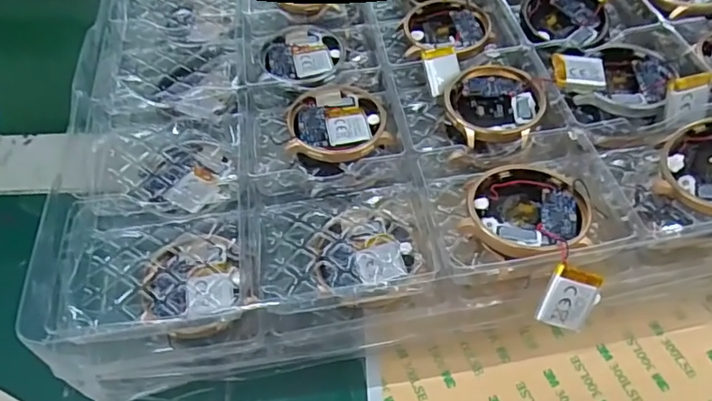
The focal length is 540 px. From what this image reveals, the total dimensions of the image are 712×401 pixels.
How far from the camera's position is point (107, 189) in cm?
23.4

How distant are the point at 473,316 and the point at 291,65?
15.3 cm

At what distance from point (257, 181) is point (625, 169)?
0.514 ft

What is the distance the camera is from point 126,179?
239 millimetres

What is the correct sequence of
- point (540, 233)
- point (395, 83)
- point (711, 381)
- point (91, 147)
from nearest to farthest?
1. point (540, 233)
2. point (711, 381)
3. point (91, 147)
4. point (395, 83)

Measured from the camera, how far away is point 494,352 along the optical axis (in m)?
0.23

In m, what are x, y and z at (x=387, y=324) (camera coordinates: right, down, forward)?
(0.014, 0.055, 0.236)

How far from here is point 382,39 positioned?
29.2 centimetres

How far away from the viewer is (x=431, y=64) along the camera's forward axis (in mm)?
254

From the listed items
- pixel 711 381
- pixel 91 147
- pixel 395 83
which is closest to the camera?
pixel 711 381

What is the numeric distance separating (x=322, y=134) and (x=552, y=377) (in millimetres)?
143

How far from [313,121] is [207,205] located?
0.204 feet

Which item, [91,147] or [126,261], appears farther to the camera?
[91,147]

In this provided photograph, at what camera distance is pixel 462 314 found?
0.23 meters

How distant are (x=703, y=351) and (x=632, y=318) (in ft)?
0.10

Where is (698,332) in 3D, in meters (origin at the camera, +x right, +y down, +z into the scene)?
(0.145, 0.056, 0.227)

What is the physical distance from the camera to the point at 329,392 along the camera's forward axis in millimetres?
224

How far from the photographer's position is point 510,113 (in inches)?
9.68

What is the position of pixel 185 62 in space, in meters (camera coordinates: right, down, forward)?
(-0.093, -0.075, 0.293)

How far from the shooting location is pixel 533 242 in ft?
0.63

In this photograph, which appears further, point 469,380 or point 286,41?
point 286,41

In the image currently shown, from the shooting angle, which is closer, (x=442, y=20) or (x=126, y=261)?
(x=126, y=261)

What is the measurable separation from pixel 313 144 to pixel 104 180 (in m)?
0.09
